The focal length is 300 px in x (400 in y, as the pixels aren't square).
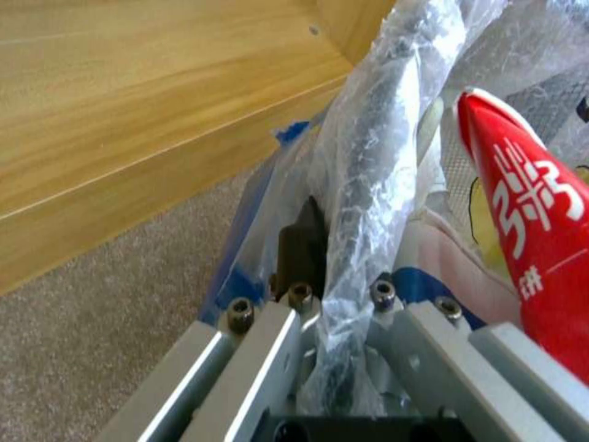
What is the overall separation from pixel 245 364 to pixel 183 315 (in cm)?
24.6

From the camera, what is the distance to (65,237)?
0.250 m

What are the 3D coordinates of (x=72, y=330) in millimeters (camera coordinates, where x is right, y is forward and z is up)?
(-193, 258, -70)

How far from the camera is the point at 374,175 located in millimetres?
106

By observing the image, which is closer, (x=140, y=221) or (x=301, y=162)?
(x=301, y=162)

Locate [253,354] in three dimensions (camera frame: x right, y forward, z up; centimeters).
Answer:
(-1.0, 7.7, -2.5)

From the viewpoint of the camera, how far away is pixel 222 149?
31.6cm

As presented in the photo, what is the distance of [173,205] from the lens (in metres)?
0.327

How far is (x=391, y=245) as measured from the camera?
11.0 centimetres

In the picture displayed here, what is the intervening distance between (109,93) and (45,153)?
6.6cm

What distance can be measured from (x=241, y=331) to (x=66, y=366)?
0.240 metres

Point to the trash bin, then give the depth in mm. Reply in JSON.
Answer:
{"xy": [369, 153], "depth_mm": 107}

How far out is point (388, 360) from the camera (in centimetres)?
10.0

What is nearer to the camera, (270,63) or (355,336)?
(355,336)

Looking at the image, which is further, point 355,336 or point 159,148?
point 159,148

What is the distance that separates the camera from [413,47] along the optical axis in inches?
4.60

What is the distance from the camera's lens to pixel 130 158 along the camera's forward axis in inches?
9.68

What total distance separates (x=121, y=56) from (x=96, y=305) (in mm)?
176
